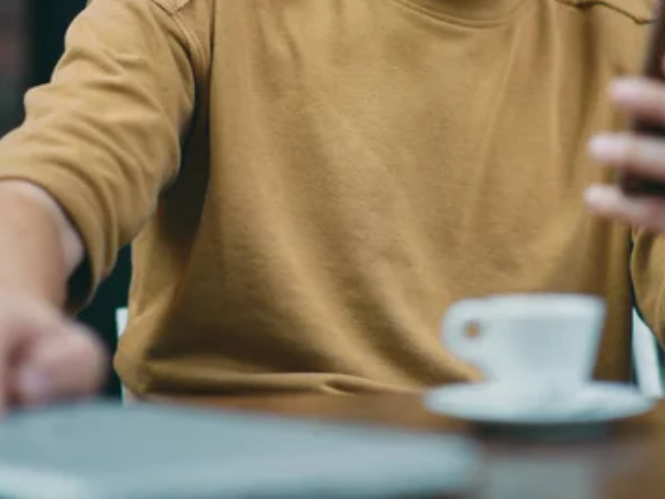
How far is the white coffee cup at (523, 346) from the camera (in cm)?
139.6
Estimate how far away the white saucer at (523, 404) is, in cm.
141.4
